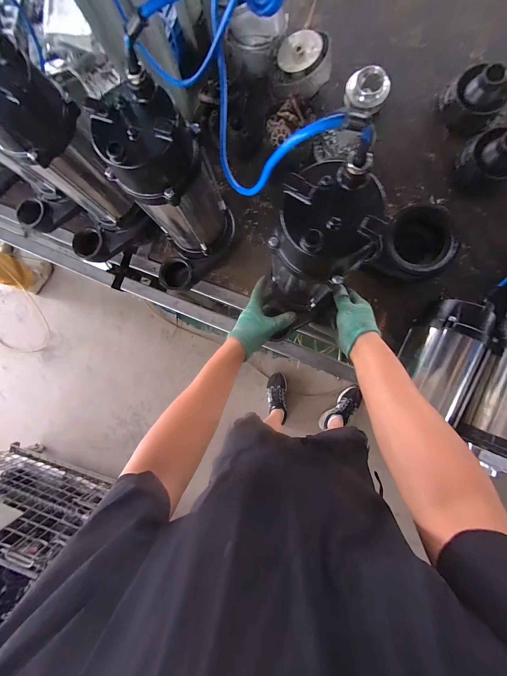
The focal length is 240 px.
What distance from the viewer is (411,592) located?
0.575ft

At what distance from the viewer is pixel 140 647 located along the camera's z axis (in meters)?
0.156

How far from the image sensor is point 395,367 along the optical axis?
0.372m

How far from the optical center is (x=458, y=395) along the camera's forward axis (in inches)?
18.00

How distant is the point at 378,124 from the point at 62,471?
206.2 cm

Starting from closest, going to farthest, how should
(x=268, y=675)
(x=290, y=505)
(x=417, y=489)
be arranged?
(x=268, y=675) < (x=290, y=505) < (x=417, y=489)

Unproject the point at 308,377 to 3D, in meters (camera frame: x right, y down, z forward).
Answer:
(0.320, 0.231, 1.417)

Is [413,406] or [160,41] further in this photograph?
[160,41]

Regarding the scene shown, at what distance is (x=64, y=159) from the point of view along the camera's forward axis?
0.391m

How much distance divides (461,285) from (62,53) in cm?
123.8

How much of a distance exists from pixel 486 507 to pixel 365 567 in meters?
0.170

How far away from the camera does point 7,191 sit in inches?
26.53

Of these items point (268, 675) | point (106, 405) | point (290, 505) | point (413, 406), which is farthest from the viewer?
point (106, 405)

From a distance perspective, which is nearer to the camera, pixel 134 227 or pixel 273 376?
pixel 134 227

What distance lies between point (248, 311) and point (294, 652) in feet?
1.331

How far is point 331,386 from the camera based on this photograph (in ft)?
4.573

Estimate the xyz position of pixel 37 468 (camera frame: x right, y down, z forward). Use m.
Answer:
(-1.182, 0.714, 1.323)

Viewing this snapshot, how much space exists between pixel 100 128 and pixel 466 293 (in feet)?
2.520

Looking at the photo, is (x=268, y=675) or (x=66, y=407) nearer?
(x=268, y=675)

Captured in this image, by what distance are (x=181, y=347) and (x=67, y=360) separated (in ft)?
2.702

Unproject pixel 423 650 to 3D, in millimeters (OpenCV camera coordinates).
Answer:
(102, 188, 146)

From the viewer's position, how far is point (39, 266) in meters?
1.558

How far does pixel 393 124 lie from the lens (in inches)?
23.22
